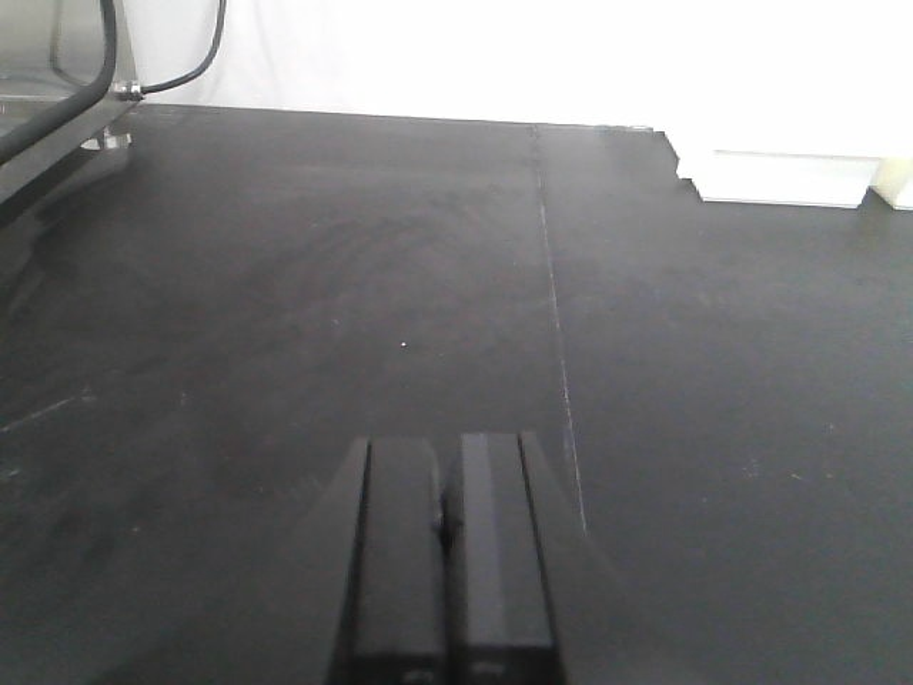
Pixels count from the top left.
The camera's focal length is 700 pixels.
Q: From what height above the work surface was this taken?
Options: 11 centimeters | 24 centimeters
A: 24 centimeters
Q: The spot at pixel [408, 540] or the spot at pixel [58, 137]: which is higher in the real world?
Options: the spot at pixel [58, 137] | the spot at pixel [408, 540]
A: the spot at pixel [408, 540]
